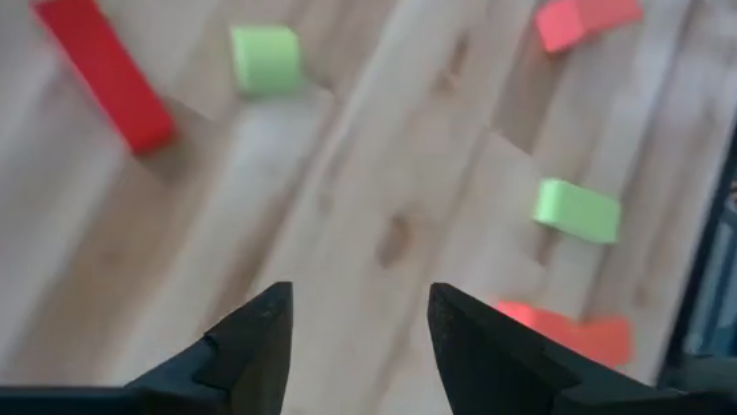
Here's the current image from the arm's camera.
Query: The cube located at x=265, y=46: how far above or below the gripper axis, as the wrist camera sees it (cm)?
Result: Up 6.8 centimetres.
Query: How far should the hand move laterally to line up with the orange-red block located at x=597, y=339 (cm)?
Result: Right 17.0 centimetres.
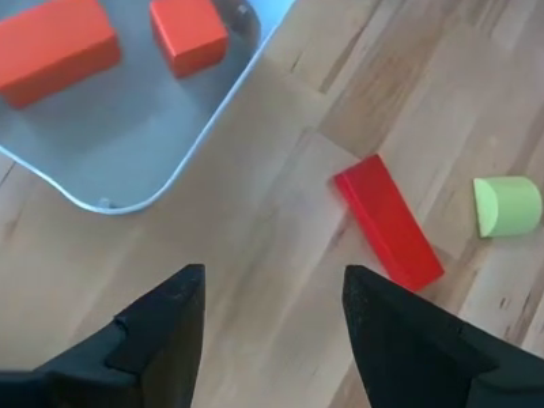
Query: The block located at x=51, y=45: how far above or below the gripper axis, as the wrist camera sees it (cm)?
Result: Up 5.8 centimetres.
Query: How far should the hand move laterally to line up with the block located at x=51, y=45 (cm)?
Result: Left 9.9 centimetres.
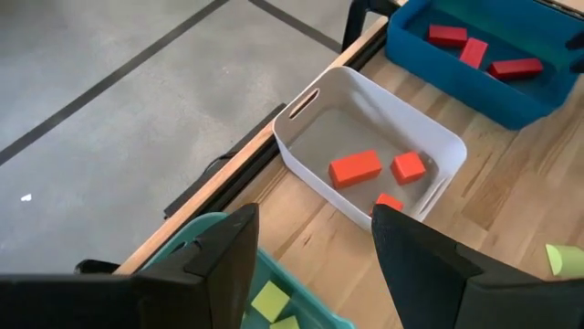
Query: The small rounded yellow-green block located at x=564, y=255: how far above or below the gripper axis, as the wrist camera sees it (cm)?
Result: Down 15.4 centimetres.
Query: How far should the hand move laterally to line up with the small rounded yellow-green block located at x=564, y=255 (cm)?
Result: Right 29.9 centimetres.
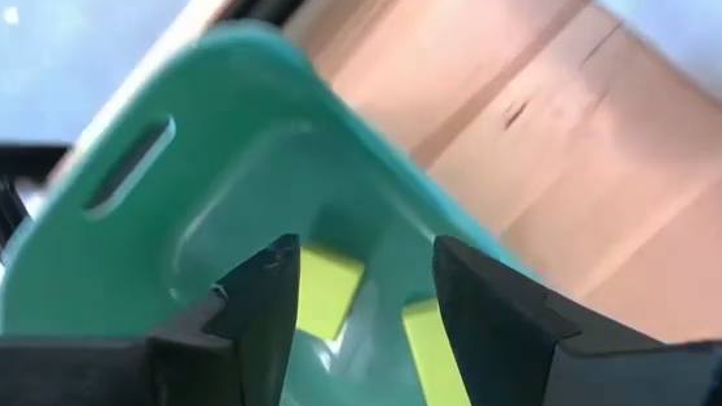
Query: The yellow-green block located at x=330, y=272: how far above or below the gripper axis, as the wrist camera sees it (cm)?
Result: Down 4.0 centimetres.
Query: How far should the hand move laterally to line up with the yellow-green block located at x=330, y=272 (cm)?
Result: Left 1.2 centimetres.
